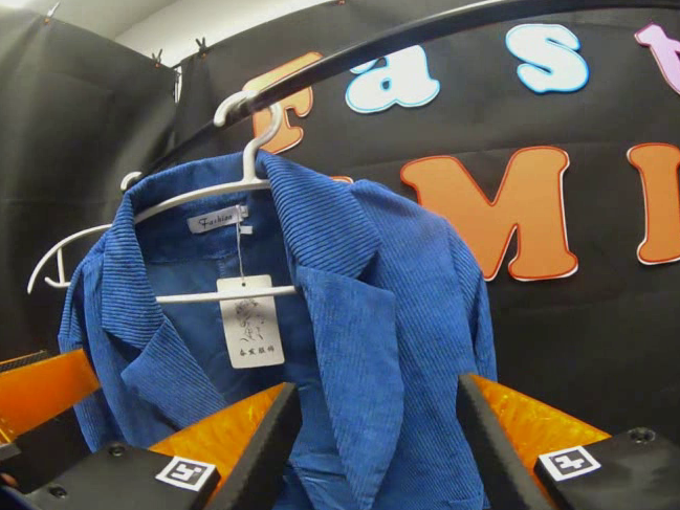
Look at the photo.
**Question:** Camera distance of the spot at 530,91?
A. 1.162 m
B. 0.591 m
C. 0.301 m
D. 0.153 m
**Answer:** B.

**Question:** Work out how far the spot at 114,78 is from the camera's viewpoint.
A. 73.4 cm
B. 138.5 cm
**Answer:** A.

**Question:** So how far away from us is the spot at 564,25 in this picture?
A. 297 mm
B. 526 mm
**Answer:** B.

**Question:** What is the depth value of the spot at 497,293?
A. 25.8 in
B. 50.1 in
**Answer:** A.

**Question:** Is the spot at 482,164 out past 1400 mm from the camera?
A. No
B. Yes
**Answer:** A.

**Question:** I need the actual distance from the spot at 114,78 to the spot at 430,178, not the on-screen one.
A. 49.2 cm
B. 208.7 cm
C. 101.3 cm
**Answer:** C.

